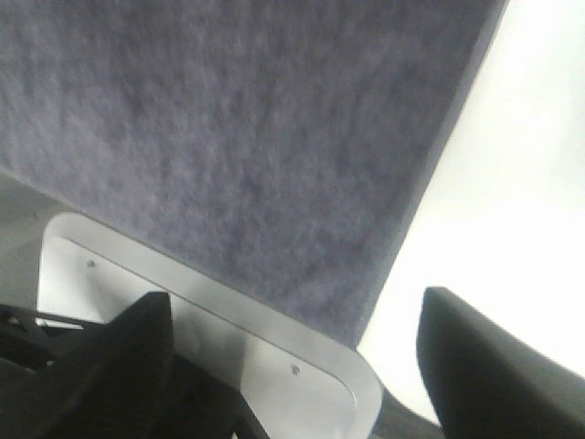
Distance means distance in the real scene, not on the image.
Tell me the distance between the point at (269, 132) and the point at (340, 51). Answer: The 3D distance between the point at (269, 132) and the point at (340, 51) comes to 2.3 inches.
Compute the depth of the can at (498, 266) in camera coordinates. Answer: I don't see the can anywhere in the frame.
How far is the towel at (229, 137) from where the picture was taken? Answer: In camera coordinates, the towel at (229, 137) has a depth of 10.3 inches.
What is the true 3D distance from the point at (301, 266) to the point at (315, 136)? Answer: In the real scene, the point at (301, 266) and the point at (315, 136) are separated by 3.1 inches, point to point.
